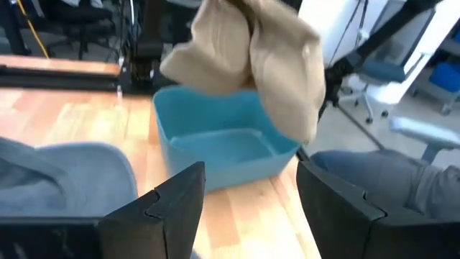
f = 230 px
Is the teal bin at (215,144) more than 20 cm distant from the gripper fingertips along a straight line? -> Yes.
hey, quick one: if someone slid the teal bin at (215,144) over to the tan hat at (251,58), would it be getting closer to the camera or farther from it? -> Closer.
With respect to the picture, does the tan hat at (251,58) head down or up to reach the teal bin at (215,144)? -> Down.
